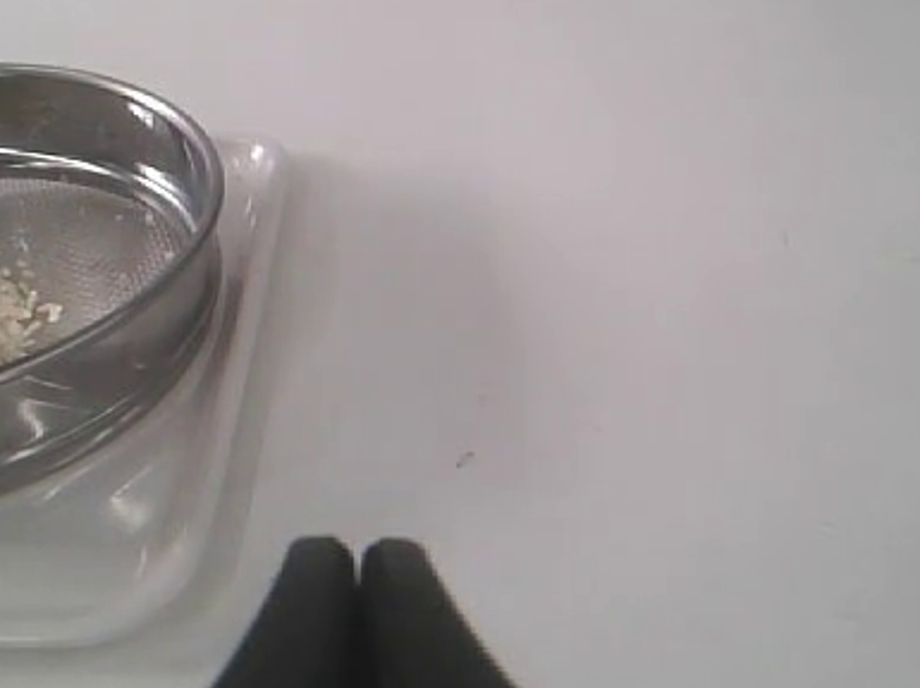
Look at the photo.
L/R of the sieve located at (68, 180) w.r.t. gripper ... Left
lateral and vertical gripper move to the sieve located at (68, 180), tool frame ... Left 10.6 centimetres, down 4.1 centimetres
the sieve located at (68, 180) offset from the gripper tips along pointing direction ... 36.2 centimetres
